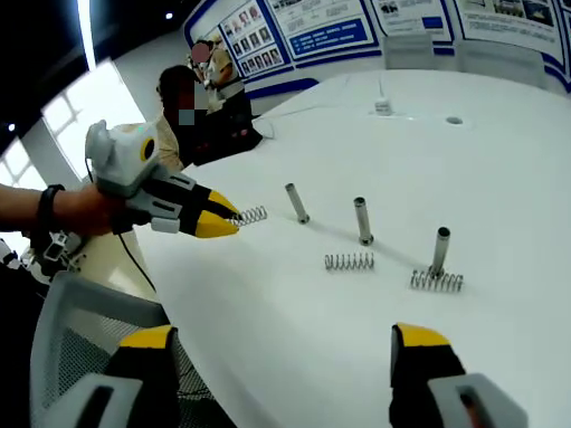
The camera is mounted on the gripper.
how far behind pixel (426, 272), depth-wise, is pixel (205, 36)?
Answer:
Taking pixel (426, 272) as the reference, pixel (205, 36) is farther away by 2.907 m.
Work out how far pixel (383, 396) is from pixel (427, 273).
Answer:
Pixel (383, 396) and pixel (427, 273) are 0.121 m apart.
depth from camera for pixel (424, 203)
Answer:
The image puts pixel (424, 203) at a depth of 0.255 m.
Depth of pixel (383, 396) from the viewer?
Answer:
The distance between the lens and pixel (383, 396) is 0.128 m.
how far pixel (426, 272) from pixel (113, 294)
Answer:
Between pixel (426, 272) and pixel (113, 294), the distance is 0.376 m.
Between pixel (427, 273) and pixel (113, 294), which is further from where the shot was taken?
Answer:
Between pixel (113, 294) and pixel (427, 273), the more distant from the lens is pixel (113, 294).
